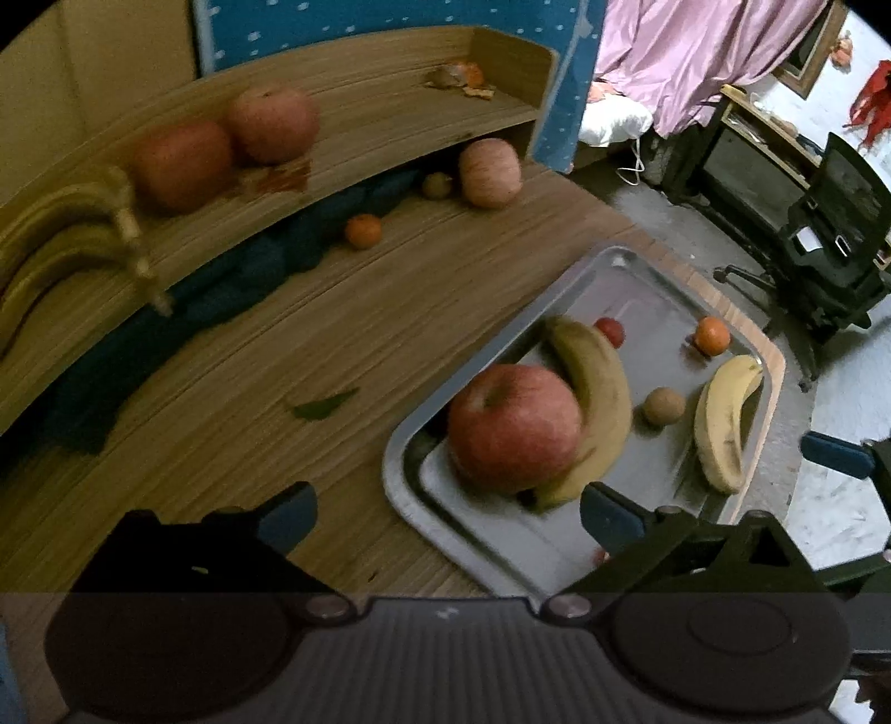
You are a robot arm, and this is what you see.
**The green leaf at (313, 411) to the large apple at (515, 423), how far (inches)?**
Approx. 4.8 in

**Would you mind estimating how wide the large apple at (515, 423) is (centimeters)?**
Approx. 6.7 cm

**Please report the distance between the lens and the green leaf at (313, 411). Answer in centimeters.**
Approx. 23.8 cm

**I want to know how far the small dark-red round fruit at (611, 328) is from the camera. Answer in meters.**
Approx. 0.274 m

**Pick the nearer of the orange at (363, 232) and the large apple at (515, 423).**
The large apple

